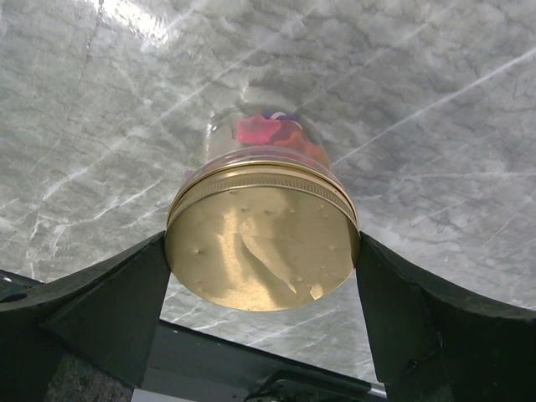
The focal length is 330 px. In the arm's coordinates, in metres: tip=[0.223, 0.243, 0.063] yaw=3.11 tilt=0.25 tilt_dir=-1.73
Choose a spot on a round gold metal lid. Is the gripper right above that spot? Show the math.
Round gold metal lid: pixel (260, 238)
Where the gripper would land: (262, 240)
Offset right in the image ≈ -0.001 m
Offset up in the image ≈ 0.016 m
Image right, in the arm's axes = (cos(yaw), sin(yaw)) = (cos(3.11), sin(3.11)) = (-1.000, 0.032)
Image up, in the arm's axes = (-sin(yaw), cos(yaw)) = (-0.032, -1.000)
Move = offset right × image right + offset up × image up = -0.001 × (-1.000, 0.032) + 0.016 × (-0.032, -1.000) = (0.000, -0.016) m
Target = tip + move = (0.223, 0.243) + (0.000, -0.016) = (0.223, 0.227) m
Distance to move = √(0.000² + (-0.016)²) = 0.016 m
Lined up (within 0.02 m)? 0.016 < 0.02, so yes
